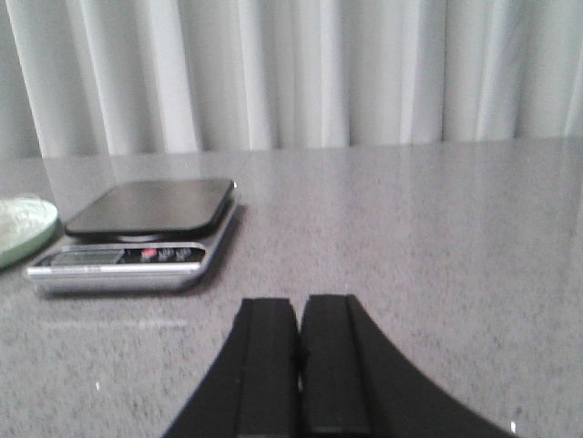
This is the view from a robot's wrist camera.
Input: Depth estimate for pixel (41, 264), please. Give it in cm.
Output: 37.0cm
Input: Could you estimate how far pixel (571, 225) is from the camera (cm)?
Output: 42.8cm
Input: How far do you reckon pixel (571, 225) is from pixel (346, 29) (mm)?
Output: 463mm
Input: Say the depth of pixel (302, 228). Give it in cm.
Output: 45.9cm
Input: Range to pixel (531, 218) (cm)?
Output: 45.0cm
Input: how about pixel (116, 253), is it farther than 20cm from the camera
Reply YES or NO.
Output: YES
